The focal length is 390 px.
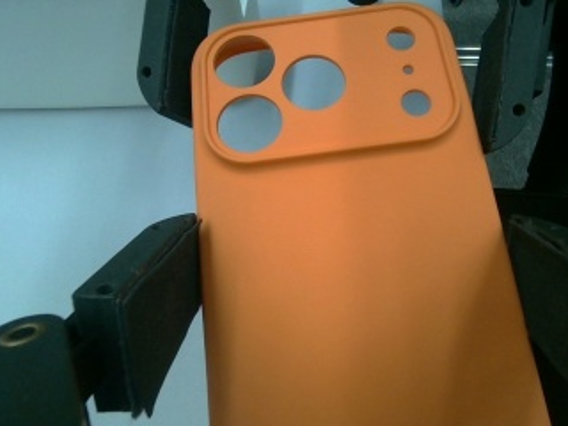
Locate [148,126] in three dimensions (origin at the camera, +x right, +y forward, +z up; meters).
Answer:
(-0.097, 0.283, 0.062)

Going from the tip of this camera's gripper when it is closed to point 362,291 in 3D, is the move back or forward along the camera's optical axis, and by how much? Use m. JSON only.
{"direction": "back", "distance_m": 0.030}

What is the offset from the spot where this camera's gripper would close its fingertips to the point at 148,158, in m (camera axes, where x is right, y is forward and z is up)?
(-0.109, 0.157, 0.044)

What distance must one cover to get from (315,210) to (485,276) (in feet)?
0.132

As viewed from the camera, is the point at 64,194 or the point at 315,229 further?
the point at 64,194

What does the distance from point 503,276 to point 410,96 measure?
1.88 inches

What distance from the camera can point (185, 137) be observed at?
0.898ft

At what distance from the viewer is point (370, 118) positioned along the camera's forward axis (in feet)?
0.302

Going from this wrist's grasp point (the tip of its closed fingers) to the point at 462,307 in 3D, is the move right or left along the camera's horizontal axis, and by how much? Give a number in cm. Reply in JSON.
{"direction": "right", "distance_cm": 2.0}

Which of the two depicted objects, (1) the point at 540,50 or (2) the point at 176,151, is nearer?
(1) the point at 540,50

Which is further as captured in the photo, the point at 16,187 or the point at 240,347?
the point at 16,187

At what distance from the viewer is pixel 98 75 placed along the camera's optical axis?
26.0 centimetres

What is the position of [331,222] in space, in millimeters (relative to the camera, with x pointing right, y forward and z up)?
(11, 87, -2)

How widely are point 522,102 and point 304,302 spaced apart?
0.076 meters

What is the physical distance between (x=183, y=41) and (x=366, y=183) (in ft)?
0.251

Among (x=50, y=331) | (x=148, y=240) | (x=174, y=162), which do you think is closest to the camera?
(x=50, y=331)

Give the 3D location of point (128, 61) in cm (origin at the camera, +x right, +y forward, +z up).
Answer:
(-9.6, 24.6, 9.5)

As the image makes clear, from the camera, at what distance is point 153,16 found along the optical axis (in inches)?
4.49

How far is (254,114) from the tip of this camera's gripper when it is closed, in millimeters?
184

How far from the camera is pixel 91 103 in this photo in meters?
0.288

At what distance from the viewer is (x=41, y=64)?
10.05 inches

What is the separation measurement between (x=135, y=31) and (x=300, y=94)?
0.367 feet

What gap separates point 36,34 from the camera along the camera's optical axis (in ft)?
0.767

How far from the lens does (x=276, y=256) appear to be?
8.7cm

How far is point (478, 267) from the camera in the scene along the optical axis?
3.21 inches

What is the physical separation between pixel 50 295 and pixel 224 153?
0.637 feet

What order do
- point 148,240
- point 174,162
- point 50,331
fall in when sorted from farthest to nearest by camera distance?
point 174,162
point 148,240
point 50,331
